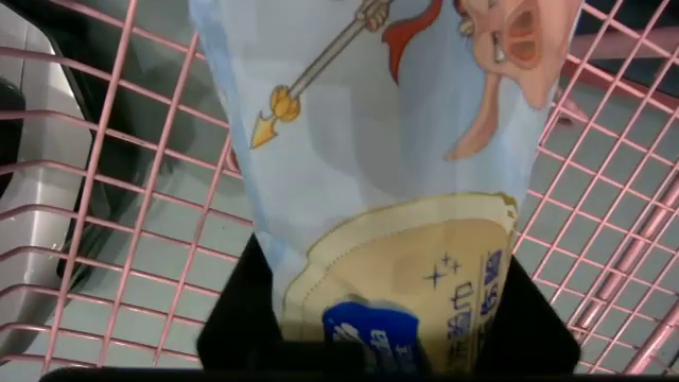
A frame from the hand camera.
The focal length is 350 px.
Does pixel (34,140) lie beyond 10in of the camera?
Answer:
yes
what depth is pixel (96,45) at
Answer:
66cm
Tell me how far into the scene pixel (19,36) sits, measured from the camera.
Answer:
48cm
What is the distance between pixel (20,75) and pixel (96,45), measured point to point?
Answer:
19cm
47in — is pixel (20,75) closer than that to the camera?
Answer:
yes
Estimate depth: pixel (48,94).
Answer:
51cm
